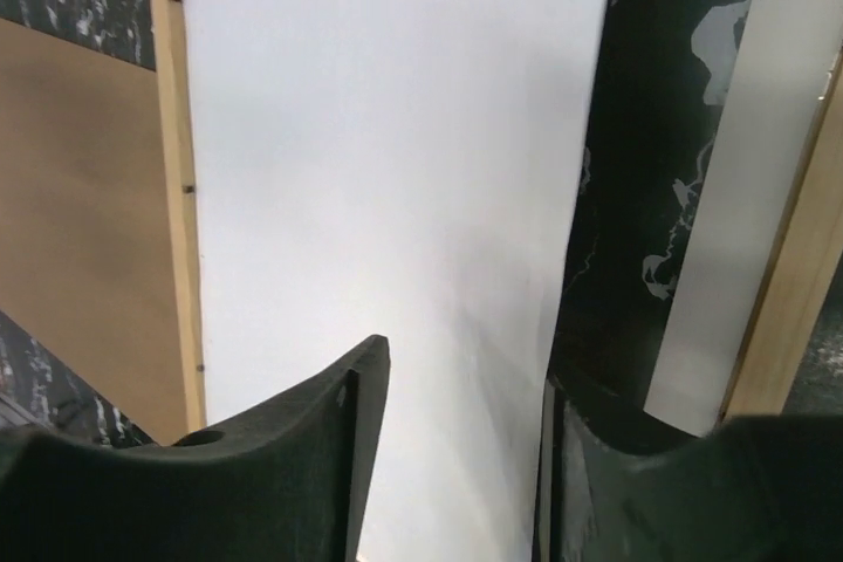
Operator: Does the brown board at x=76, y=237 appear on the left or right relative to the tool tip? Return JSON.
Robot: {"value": "left"}
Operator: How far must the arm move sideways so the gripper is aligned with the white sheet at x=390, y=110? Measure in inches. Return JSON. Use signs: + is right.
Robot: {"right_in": -1.1}
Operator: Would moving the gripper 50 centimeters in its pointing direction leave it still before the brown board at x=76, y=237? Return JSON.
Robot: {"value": false}
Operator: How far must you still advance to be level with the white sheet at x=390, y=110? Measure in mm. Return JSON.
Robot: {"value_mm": 114}
